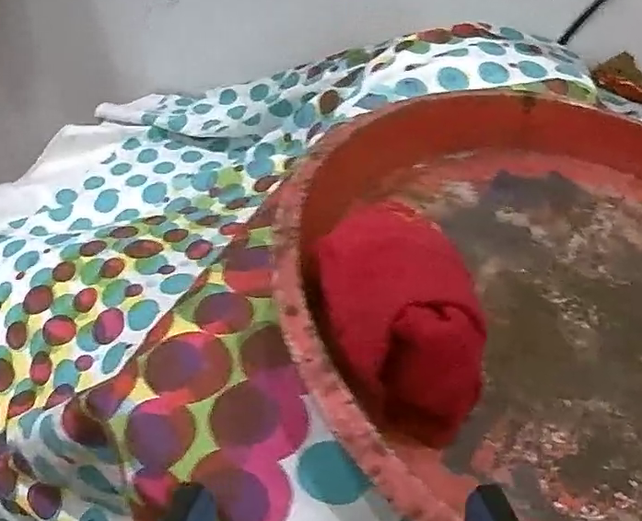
> Find the distance between pixel (111,457) and the camera.
8.9 inches.
> i need the depth for pixel (530,272)
10.2 inches.
> For this photo, is pixel (190,422) or pixel (517,154) closer to the camera?
Pixel (190,422).
> If you measured from the camera, how much farther would pixel (110,36) be than pixel (632,435)?
20.0 inches.
> Distance of pixel (266,323) from camera < 5 inches?
No.
